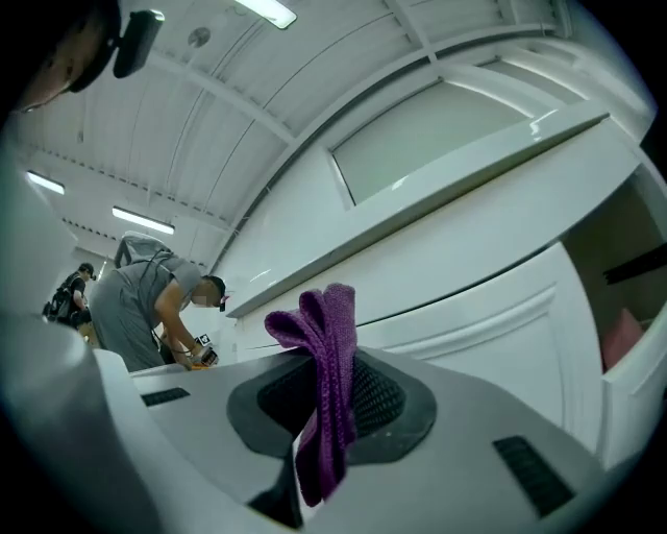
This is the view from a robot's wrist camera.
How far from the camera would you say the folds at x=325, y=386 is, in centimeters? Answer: 7.8 centimeters.
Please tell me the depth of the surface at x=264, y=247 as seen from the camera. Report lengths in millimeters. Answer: 1651 millimeters.
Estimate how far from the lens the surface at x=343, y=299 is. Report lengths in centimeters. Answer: 9.8 centimeters.
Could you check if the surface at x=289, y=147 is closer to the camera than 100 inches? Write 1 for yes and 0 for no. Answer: 1
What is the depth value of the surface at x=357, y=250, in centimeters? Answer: 21.0 centimeters.
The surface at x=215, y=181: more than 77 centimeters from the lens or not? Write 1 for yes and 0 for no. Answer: 1
